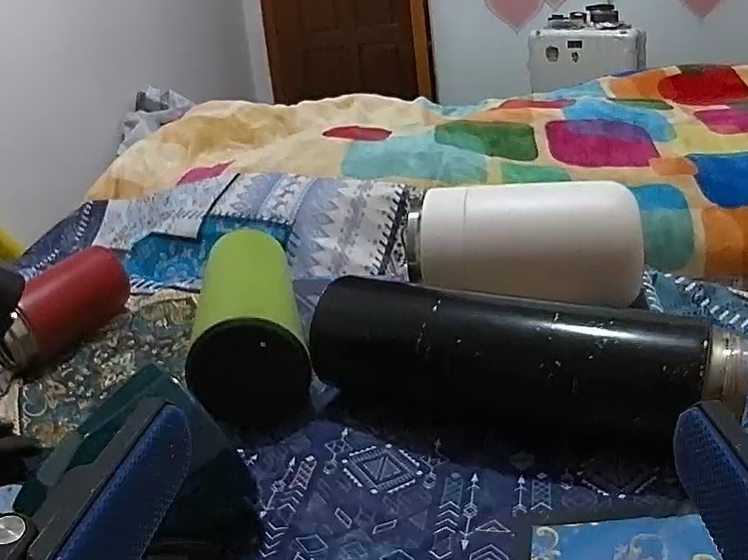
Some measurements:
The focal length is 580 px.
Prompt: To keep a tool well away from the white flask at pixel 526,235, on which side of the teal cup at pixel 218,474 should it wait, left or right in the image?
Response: left

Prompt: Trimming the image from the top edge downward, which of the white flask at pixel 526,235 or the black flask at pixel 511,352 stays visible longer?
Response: the black flask

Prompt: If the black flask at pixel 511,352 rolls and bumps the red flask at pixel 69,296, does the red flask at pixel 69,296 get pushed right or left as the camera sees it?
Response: left

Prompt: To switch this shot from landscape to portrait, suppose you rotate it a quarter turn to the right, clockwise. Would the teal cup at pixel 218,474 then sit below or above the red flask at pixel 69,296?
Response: below

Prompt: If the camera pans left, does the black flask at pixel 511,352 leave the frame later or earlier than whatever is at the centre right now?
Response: earlier

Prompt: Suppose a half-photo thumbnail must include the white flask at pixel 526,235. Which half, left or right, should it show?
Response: right

